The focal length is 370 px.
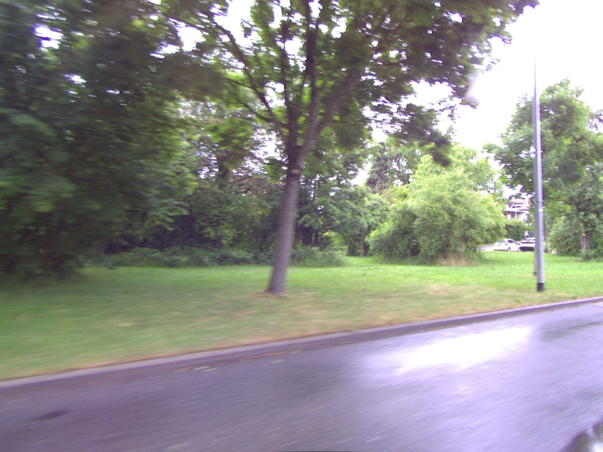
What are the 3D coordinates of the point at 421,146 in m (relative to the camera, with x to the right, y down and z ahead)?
(3.08, -1.95, 9.35)

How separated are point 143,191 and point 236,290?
323cm

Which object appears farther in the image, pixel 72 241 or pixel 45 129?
pixel 72 241

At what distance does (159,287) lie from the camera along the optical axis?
8899 mm

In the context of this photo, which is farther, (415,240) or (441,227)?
(415,240)

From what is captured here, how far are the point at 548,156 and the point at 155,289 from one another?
1197cm

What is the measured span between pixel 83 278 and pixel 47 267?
102cm

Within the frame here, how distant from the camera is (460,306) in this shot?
6776mm

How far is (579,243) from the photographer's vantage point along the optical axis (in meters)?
23.5

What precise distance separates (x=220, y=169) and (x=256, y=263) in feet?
15.3

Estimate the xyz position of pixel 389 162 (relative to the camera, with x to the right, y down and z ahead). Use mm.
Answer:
(14089, -9822, 58898)

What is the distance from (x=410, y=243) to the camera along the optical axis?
75.0 feet

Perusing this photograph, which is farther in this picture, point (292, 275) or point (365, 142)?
point (292, 275)

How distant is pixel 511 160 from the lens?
12.5 meters

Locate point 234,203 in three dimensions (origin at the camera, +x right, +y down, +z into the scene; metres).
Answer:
(-3.30, -1.04, 18.47)

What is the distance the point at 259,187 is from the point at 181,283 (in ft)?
35.0

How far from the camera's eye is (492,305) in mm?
6923

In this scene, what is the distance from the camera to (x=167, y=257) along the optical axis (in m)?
17.3

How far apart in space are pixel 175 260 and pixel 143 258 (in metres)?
1.43

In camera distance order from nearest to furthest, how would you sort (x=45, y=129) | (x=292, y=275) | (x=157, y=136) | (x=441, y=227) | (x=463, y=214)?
1. (x=45, y=129)
2. (x=157, y=136)
3. (x=292, y=275)
4. (x=441, y=227)
5. (x=463, y=214)

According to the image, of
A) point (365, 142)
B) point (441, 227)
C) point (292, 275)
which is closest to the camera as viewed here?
point (365, 142)

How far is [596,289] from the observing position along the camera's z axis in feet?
29.7

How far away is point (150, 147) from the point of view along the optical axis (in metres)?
11.5
